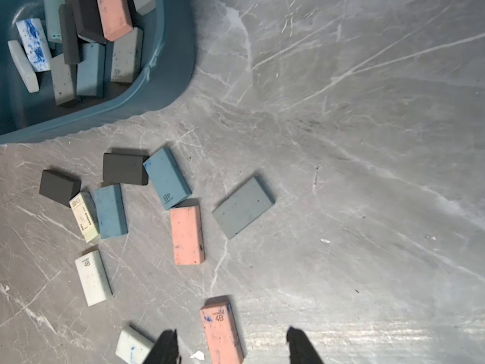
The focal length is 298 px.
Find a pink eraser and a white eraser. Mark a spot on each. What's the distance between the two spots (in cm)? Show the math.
Pink eraser: at (222, 339), depth ≈ 23.4 cm
White eraser: at (132, 347), depth ≈ 26.6 cm
Offset in the image plane ≈ 8.5 cm
Depth offset = 26.6 - 23.4 = 3.2 cm
Total distance = sqrt(offset in the image plane^2 + depth offset^2) = sqrt(8.5^2 + 3.2^2) = 9.1 cm
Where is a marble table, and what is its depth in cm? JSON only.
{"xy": [437, 148], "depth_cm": 18.8}
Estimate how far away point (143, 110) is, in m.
0.242
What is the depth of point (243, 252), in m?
0.237
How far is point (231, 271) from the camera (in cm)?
24.1
